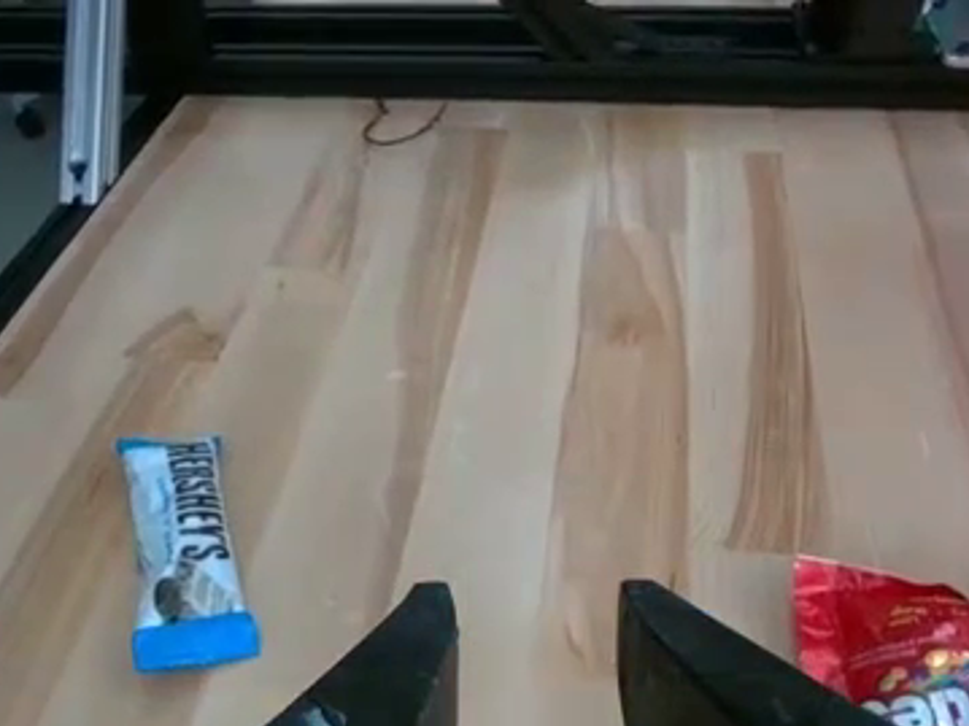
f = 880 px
Say how far the tool tip is from the red packet. Measure in inches. Roughly is fine.
6 inches.
How far is the lone blue-and-silver bar from my fingertips? Measure in inches. Roughly is fine.
7 inches.
